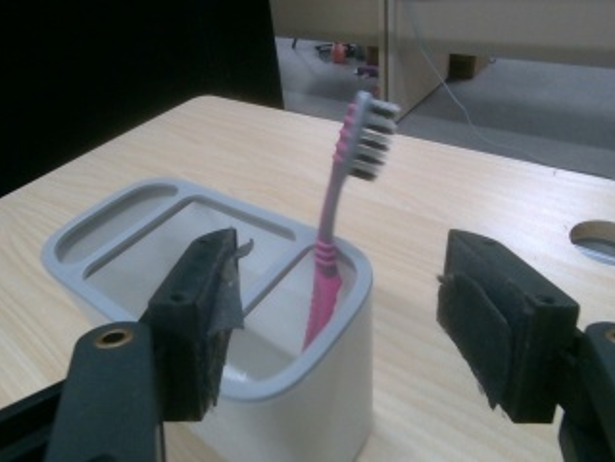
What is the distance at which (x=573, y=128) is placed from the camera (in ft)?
5.214

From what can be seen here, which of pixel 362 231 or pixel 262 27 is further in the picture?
pixel 262 27

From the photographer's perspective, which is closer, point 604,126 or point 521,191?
point 521,191

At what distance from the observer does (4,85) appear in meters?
0.693

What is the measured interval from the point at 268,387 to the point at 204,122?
475 millimetres

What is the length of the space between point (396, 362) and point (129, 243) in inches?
6.52

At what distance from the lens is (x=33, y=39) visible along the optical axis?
0.707 m

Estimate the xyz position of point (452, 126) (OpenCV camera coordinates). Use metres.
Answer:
(0.588, -0.425, 1.696)

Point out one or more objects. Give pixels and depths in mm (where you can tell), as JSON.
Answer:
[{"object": "holder", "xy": [319, 405], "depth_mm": 147}, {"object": "toothbrush", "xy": [331, 239]}]

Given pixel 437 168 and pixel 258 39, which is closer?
pixel 437 168

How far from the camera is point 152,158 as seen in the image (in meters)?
0.483

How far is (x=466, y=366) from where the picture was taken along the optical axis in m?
0.245

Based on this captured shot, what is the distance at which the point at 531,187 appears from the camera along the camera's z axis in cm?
36.5

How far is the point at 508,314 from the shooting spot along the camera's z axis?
75 millimetres

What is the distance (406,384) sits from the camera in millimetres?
241

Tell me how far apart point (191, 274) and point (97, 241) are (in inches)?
6.07

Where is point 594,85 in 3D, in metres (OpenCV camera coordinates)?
(1.254, -0.634, 1.823)

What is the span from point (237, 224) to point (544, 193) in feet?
0.928
